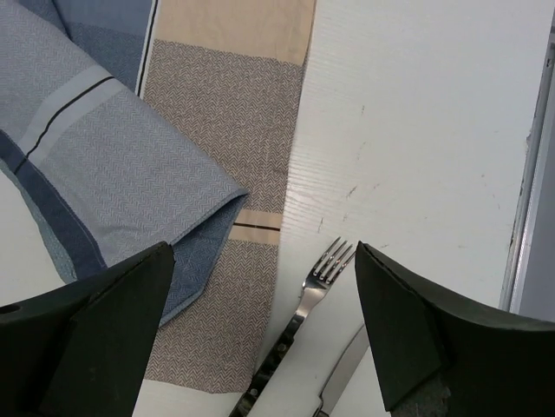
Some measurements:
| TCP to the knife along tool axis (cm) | 0.6 |
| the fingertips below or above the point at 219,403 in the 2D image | above |
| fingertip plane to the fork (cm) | 7.7 |
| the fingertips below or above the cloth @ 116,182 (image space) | below |
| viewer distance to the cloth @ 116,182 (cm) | 27.7 |
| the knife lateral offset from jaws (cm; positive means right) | 6.9 |
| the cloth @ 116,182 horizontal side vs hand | left |
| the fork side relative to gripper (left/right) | right |
